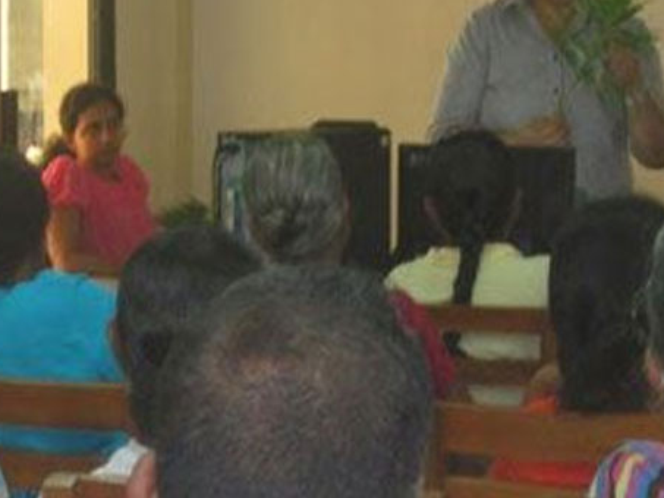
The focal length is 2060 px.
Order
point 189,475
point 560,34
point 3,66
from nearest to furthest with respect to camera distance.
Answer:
1. point 189,475
2. point 560,34
3. point 3,66

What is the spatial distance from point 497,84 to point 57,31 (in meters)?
2.63

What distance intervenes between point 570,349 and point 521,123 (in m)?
2.97

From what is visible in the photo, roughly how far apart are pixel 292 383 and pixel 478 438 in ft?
4.50

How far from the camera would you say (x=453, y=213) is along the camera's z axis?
438 cm

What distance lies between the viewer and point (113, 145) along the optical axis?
6.58 m

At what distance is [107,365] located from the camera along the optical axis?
11.1ft

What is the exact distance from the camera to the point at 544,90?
5.64 meters

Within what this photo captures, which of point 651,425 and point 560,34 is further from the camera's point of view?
point 560,34

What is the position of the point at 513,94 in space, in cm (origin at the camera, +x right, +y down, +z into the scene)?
(50, -43, 568)

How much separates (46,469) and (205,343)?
5.50 ft

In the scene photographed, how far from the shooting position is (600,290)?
2728mm

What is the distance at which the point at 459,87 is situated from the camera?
18.7 ft

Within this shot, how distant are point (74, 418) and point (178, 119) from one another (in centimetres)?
554

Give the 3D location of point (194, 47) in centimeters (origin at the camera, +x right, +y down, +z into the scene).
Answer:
(-56, -81, 833)

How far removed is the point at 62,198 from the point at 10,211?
2973 millimetres

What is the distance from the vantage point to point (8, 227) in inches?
133

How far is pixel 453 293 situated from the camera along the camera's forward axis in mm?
4254

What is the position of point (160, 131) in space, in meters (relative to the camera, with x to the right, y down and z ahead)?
(-0.69, -0.47, 8.25)

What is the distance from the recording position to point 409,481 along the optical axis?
1277 millimetres

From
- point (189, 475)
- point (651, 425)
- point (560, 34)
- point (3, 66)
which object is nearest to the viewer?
point (189, 475)

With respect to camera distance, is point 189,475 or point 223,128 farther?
point 223,128
